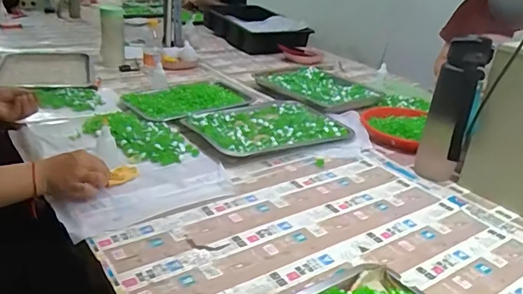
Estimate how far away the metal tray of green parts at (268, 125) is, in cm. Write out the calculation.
Endpoints: (181, 120), (353, 133)
Real span ~ 40.3 cm
Span in the image = sqrt((353 - 181)**2 + (133 - 120)**2) = 172 px
Focal length ~ 460 px
Distance from the camera = focal length * real span / span in the image = 460 * 40.3 / 172 = 107.8 cm
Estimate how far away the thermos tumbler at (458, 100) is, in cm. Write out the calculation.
Endpoints: (476, 35), (430, 180)
Real span ~ 28.4 cm
Span in the image = sqrt((476 - 430)**2 + (180 - 35)**2) = 152 px
Distance from the camera = focal length * real span / span in the image = 460 * 28.4 / 152 = 85.9 cm
